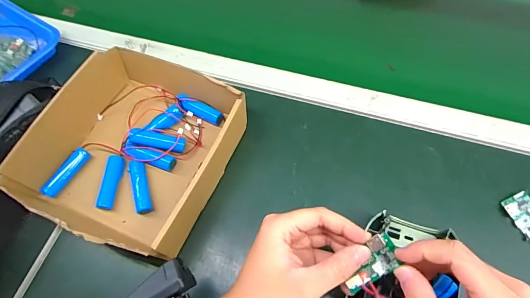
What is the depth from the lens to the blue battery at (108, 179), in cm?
42.7
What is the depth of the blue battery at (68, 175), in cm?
43.3
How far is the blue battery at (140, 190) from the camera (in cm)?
42.1
